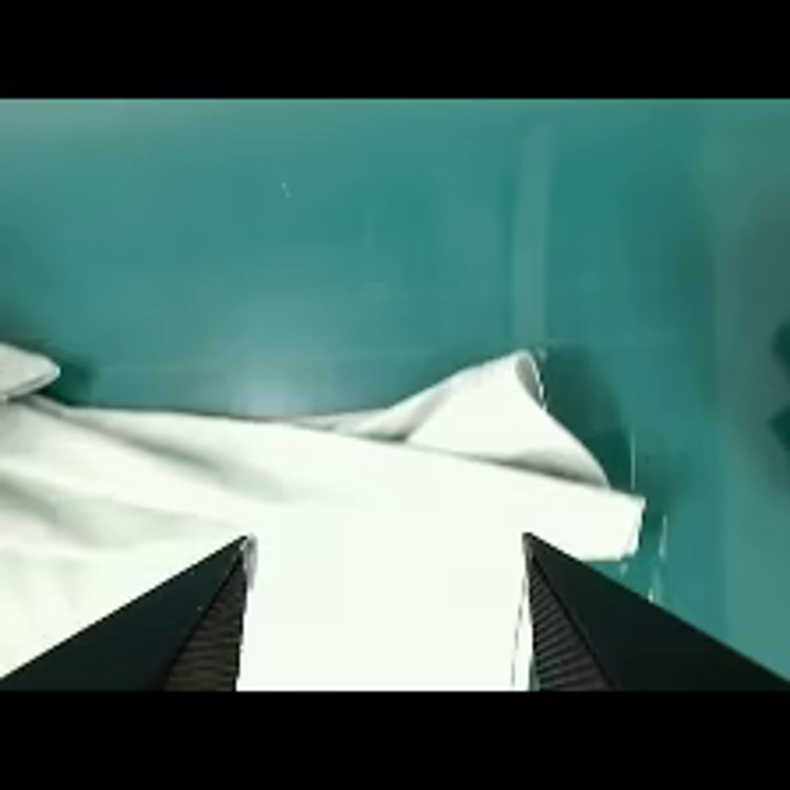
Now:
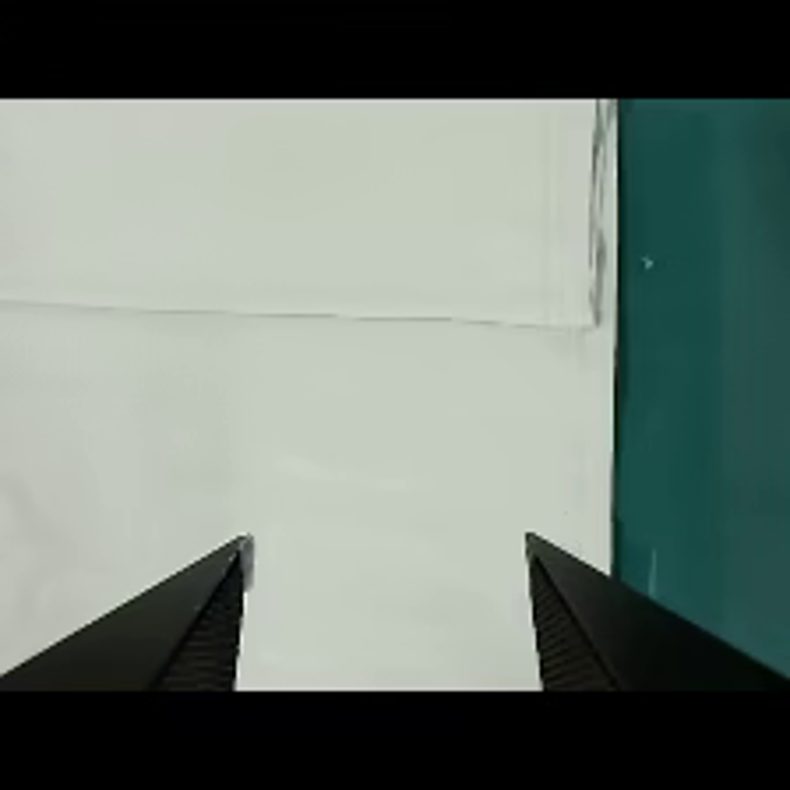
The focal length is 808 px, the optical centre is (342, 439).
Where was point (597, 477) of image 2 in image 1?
[509, 554]
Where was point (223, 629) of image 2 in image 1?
on the gripper
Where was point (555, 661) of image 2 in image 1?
on the gripper
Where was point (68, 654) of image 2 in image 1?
on the gripper
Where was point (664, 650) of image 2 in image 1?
on the gripper
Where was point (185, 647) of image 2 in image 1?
on the gripper
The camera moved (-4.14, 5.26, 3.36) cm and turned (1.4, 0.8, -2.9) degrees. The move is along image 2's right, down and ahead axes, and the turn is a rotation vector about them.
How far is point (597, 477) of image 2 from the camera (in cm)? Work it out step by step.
Same point in image 1: (509, 554)
Lens distortion: small
Without the rotation = (509, 554) rotated by (-1.4, -0.8, 2.9) degrees = (491, 582)
Parallax in x = 491 - 597 = -106 px
Pixels from centre = 491 - 342 = 149 px
Depth = (focal length · move right - pixels from centre · move ahead) / parallax = (808 · (-4.14) - 149 · 3.36) / (-106) = (-3345.12 - 500.64) / (-106) = -3845.76 / (-106) = 36.3 cm
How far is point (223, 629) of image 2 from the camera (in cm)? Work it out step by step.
Same point in image 1: it moves with the camera, so can't triangulate
Estimated depth ≈ 14.8 cm
